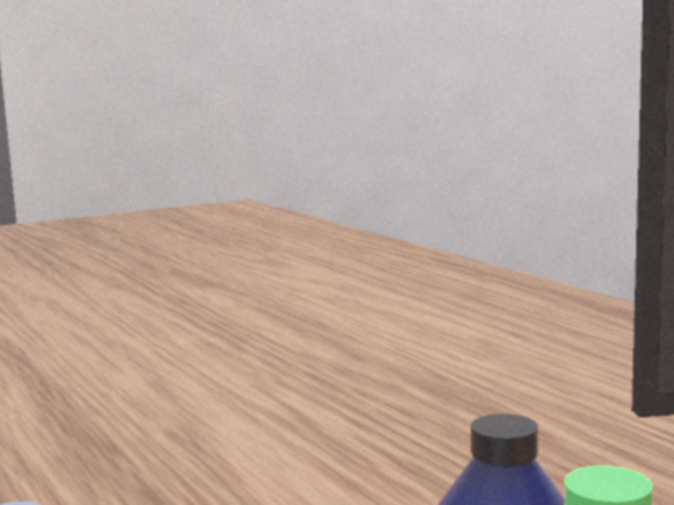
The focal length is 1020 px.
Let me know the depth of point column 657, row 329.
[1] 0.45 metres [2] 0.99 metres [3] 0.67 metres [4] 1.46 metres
1
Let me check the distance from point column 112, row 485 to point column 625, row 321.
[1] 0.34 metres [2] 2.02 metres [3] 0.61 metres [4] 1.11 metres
3
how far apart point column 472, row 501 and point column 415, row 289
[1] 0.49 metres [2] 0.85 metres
2
